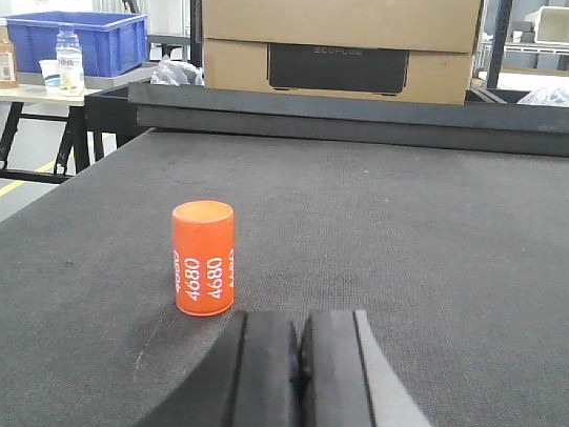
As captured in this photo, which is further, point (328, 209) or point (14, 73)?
point (14, 73)

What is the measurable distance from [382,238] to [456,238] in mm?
81

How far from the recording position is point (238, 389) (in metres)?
0.085

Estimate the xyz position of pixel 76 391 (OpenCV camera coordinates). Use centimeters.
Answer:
(-12.7, 10.9, 32.4)

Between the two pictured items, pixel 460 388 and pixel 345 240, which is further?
pixel 345 240

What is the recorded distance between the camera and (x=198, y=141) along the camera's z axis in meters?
0.857

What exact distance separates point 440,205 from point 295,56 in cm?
40.7

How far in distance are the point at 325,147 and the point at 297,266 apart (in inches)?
16.27

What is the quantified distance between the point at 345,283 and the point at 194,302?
5.29 inches

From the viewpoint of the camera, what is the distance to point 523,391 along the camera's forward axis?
339 mm

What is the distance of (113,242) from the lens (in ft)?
1.696

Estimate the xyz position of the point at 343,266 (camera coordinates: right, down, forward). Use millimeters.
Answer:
(55, 49, 483)

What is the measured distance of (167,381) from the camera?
0.335 metres

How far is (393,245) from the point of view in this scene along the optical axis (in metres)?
0.530

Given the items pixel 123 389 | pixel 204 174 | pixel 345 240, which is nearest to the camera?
pixel 123 389

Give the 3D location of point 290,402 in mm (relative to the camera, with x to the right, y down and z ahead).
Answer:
(1, 29, 82)

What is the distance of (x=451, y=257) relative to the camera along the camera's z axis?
513mm

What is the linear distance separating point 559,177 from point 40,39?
1350mm

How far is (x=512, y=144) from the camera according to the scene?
890 millimetres

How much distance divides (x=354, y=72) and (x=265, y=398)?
867mm

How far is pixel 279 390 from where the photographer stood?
8.4 centimetres

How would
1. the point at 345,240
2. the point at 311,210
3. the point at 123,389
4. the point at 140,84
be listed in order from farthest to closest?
1. the point at 140,84
2. the point at 311,210
3. the point at 345,240
4. the point at 123,389

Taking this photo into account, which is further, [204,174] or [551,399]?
[204,174]
